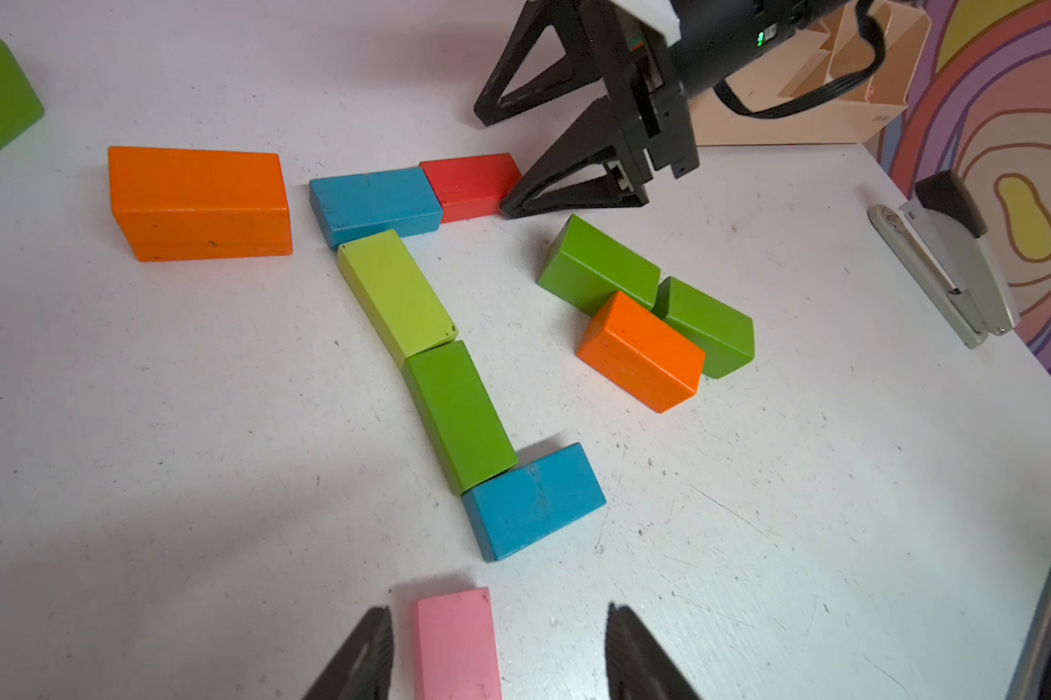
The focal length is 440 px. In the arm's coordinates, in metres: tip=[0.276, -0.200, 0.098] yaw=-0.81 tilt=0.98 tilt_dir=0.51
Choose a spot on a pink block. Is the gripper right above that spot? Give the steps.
Pink block: pixel (456, 683)
Where the gripper would land: (424, 627)
Error right in the image ~ 0.013 m
Error up in the image ~ -0.017 m
Image right, in the arm's axes = (cos(yaw), sin(yaw)) = (cos(-0.81), sin(-0.81)) = (0.689, -0.724)
Image up, in the arm's axes = (-sin(yaw), cos(yaw)) = (0.724, 0.689)
Move = error right * image right + error up * image up = 0.013 * (0.689, -0.724) + (-0.017) * (0.724, 0.689) = (-0.003, -0.021) m
New position = tip + move = (0.276, -0.200) + (-0.003, -0.021) = (0.273, -0.221) m
Length of the move = sqrt((-0.003)**2 + (-0.021)**2) = 0.021 m
Lined up (within 0.02 m)? 0.021 >= 0.02, so no
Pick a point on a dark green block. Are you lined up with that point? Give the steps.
Dark green block: pixel (460, 412)
Where the gripper would land: (424, 627)
Error right in the image ~ 0.009 m
Error up in the image ~ 0.078 m
Image right, in the arm's axes = (cos(yaw), sin(yaw)) = (cos(-0.81), sin(-0.81)) = (0.689, -0.724)
Image up, in the arm's axes = (-sin(yaw), cos(yaw)) = (0.724, 0.689)
Move = error right * image right + error up * image up = 0.009 * (0.689, -0.724) + 0.078 * (0.724, 0.689) = (0.063, 0.047) m
New position = tip + move = (0.276, -0.200) + (0.063, 0.047) = (0.339, -0.153) m
Length of the move = sqrt(0.063**2 + 0.047**2) = 0.079 m
Lined up (within 0.02 m)? 0.079 >= 0.02, so no
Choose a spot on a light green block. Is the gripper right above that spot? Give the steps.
Light green block: pixel (396, 294)
Where the gripper would land: (424, 627)
Error right in the image ~ -0.023 m
Error up in the image ~ 0.128 m
Image right, in the arm's axes = (cos(yaw), sin(yaw)) = (cos(-0.81), sin(-0.81)) = (0.689, -0.724)
Image up, in the arm's axes = (-sin(yaw), cos(yaw)) = (0.724, 0.689)
Move = error right * image right + error up * image up = -0.023 * (0.689, -0.724) + 0.128 * (0.724, 0.689) = (0.077, 0.105) m
New position = tip + move = (0.276, -0.200) + (0.077, 0.105) = (0.353, -0.095) m
Length of the move = sqrt(0.077**2 + 0.105**2) = 0.130 m
Lined up (within 0.02 m)? 0.130 >= 0.02, so no
